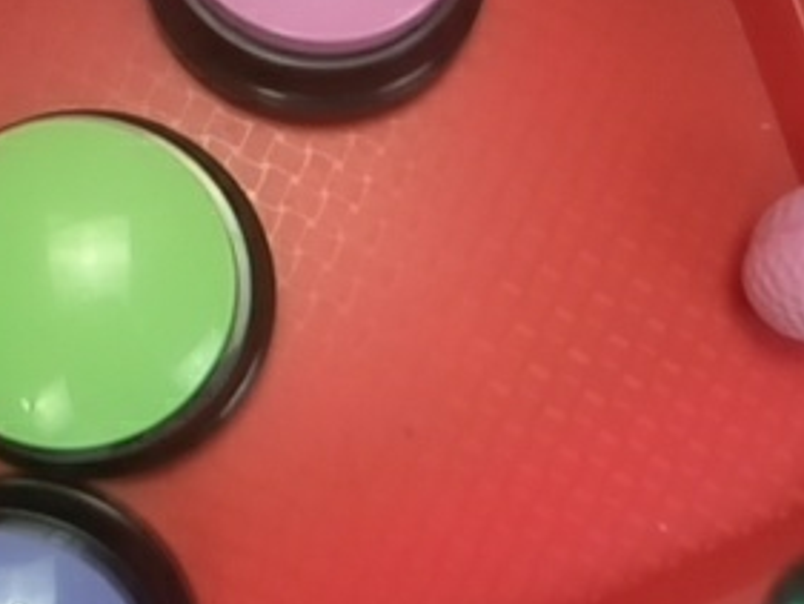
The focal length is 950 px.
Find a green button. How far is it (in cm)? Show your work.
Position in the image: (78, 264)
Endpoints: (80, 115), (80, 459)
Apparent span = 459 - 115 = 344 px
Actual span: about 7.4 cm
Depth = focal length * actual span / apparent span = 950 * 7.4 / 344 = 20.4 cm
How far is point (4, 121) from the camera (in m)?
0.231
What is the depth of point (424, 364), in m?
0.243
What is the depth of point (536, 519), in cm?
24.7
